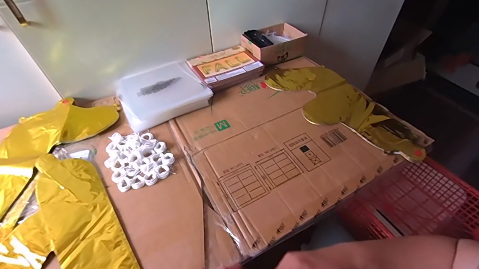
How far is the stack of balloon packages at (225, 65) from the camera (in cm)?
74.0
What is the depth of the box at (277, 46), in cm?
81.3
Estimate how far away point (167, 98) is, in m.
0.649
